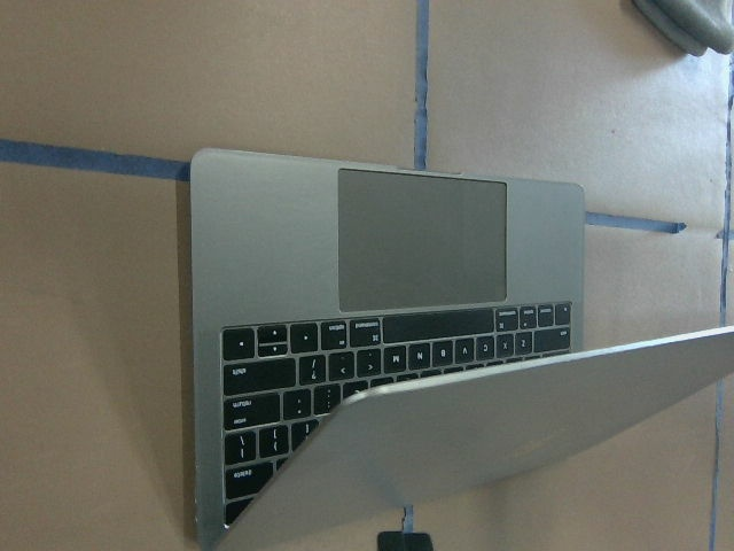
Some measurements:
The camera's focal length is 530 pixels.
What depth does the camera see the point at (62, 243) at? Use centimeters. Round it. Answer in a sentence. Its depth is about 25 cm.
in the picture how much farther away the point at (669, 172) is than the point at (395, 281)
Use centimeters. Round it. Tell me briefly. Roughly 16 cm farther from the camera.
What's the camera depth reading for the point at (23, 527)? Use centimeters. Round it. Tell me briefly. 25 cm, roughly.
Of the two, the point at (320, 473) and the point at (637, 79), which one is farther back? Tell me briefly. The point at (637, 79), I'd say.
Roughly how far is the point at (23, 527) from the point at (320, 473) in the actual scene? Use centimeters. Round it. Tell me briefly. Close to 15 cm.
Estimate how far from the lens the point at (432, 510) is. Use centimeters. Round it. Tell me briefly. About 37 cm from the camera.
